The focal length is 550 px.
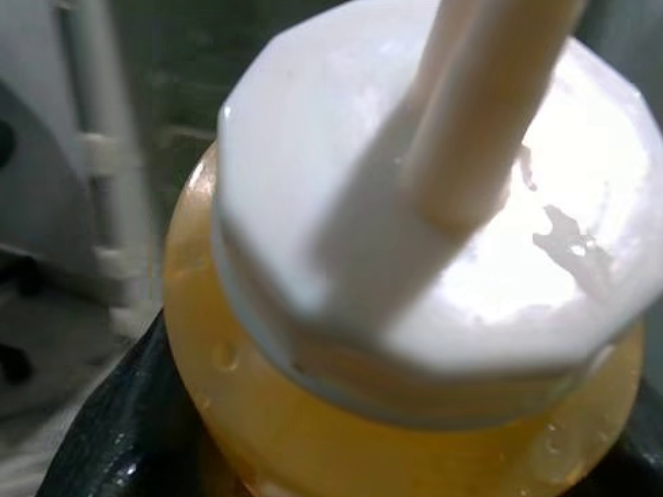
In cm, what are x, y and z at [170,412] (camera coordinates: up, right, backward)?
(-1.8, -1.8, -6.0)

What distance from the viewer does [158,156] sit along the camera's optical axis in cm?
56.8

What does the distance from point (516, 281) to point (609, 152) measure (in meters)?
0.018

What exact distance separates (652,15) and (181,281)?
0.251 m

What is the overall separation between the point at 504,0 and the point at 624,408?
0.149 feet

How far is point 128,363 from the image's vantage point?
0.066 meters

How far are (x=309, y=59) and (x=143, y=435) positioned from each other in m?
0.044

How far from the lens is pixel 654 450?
2.40 inches

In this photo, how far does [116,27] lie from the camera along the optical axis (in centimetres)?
47.1

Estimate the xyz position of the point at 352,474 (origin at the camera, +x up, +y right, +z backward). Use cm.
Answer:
(-2.4, 0.2, -5.9)

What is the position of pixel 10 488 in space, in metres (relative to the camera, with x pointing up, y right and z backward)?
(-0.380, -0.510, -0.872)

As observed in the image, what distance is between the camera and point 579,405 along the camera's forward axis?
61 millimetres

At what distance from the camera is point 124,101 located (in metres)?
0.501

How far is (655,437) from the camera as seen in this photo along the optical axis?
0.062 m

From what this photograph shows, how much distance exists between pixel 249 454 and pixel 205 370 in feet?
0.033

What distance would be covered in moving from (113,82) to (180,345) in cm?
48.5

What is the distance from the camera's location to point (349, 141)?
0.185 ft

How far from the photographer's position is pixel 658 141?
59 mm
